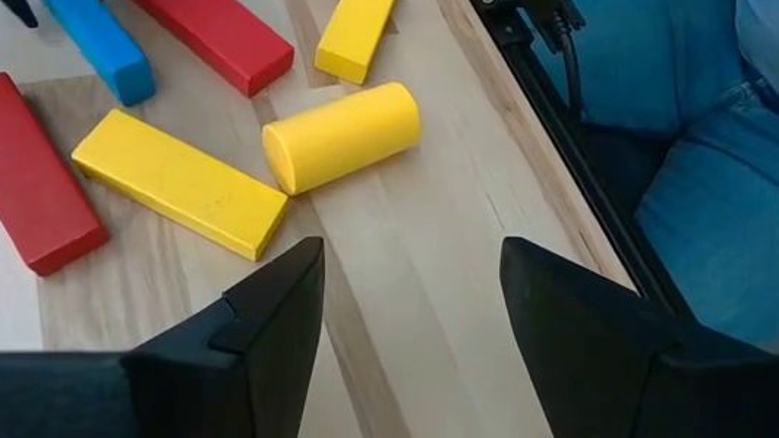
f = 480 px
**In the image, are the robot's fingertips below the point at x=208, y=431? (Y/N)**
N

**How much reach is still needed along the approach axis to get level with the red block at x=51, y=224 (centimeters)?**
4.5 cm

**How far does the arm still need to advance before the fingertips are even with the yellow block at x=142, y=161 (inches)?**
2.7 in

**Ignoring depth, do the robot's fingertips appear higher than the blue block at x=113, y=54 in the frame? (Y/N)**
N

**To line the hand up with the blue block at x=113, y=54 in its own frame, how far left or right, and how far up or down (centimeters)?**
Left: 10.8 cm, up: 3.9 cm

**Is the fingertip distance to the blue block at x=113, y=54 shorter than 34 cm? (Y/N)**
Y

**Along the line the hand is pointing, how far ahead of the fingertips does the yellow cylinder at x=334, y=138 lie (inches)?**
3.2 in

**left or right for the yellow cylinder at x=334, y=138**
Left

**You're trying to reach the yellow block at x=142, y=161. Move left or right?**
Left

